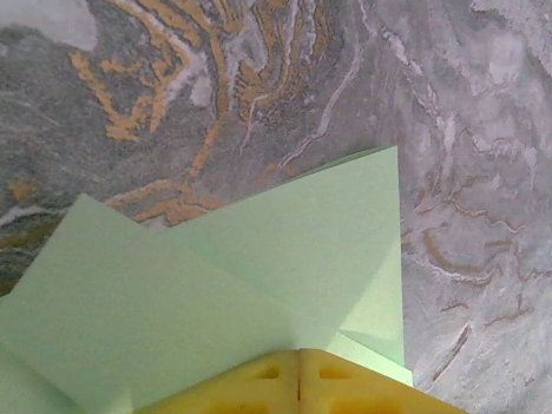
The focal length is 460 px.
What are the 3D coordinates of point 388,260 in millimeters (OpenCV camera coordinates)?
(27, 13, 110)

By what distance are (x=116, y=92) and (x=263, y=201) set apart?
0.101 ft

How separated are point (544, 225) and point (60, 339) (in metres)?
0.184

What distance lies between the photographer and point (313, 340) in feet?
0.310

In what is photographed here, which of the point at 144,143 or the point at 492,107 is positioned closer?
the point at 144,143

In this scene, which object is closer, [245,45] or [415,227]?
[245,45]

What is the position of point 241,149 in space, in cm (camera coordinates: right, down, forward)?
(-0.6, -1.0, 7.7)

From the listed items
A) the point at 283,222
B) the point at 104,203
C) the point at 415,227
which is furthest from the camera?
the point at 415,227

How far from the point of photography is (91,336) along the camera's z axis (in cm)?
6.4

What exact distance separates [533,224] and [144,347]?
16.0 cm

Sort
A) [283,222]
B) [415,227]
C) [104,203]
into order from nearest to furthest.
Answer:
[104,203] → [283,222] → [415,227]

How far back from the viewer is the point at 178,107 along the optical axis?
68 mm

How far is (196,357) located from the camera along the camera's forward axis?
7.6cm

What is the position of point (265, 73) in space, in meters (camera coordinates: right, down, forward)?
(-0.002, -0.022, 0.077)

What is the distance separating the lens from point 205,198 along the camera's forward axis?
0.244 ft

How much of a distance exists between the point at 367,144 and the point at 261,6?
0.038m

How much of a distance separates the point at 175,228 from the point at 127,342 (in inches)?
0.70

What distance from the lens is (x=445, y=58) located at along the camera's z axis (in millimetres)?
113

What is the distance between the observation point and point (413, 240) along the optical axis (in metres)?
0.118

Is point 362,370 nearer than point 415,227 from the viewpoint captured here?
Yes

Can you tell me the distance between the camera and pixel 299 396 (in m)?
0.070

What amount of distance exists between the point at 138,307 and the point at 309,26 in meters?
0.055

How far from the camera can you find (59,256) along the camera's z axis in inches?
2.35
